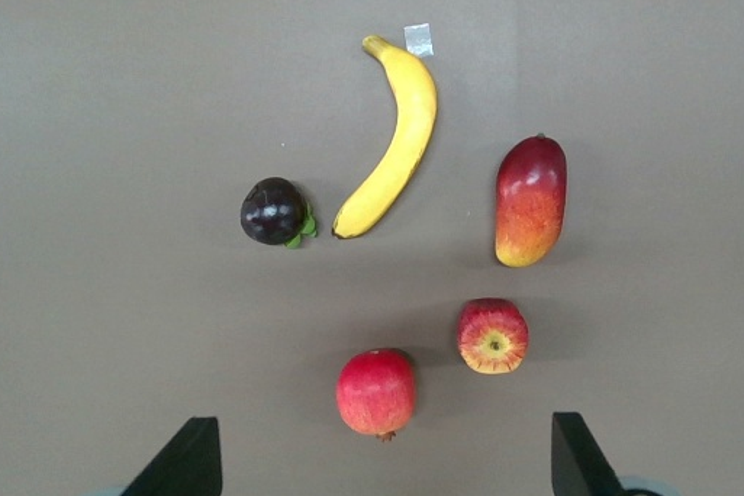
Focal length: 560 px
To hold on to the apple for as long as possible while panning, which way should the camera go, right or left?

Right

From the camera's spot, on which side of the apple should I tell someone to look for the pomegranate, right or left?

Left

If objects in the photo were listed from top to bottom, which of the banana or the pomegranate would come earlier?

The banana

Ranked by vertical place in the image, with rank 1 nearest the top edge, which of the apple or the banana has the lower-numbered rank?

The banana

